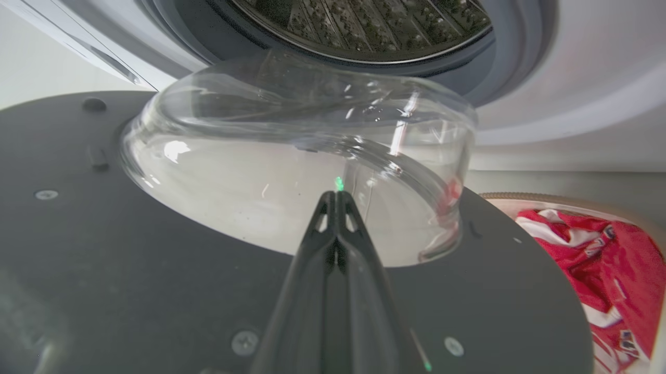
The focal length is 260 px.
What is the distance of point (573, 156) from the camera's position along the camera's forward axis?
0.996 feet

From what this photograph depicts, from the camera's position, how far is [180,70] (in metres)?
0.313

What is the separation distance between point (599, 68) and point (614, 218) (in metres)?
0.225

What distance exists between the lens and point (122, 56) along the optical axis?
277 mm

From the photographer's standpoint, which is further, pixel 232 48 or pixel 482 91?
pixel 232 48

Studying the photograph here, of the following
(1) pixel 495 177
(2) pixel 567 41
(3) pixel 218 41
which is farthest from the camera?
(1) pixel 495 177

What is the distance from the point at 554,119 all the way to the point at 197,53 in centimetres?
37.1

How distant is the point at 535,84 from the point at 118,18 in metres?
0.355

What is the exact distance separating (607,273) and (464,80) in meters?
0.319

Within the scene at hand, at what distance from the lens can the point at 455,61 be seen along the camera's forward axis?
0.981ft

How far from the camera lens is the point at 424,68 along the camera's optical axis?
0.351 m

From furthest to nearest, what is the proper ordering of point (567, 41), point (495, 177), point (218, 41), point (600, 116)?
point (495, 177)
point (218, 41)
point (600, 116)
point (567, 41)

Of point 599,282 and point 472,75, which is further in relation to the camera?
point 599,282

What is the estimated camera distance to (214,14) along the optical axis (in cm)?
28.2

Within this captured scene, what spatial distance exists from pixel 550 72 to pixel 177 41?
0.323 metres

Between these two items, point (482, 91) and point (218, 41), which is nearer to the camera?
point (482, 91)

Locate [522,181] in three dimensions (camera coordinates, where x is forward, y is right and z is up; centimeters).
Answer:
(43.6, 33.1, 0.5)

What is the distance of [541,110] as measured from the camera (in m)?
0.241

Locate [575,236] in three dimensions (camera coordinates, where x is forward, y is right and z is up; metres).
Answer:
(0.360, 0.358, -0.077)

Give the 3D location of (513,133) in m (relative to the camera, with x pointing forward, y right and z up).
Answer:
(0.294, 0.213, 0.059)

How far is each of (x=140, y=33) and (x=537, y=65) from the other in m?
0.336

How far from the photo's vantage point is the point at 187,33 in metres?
0.245

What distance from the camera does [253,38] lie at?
35.0cm
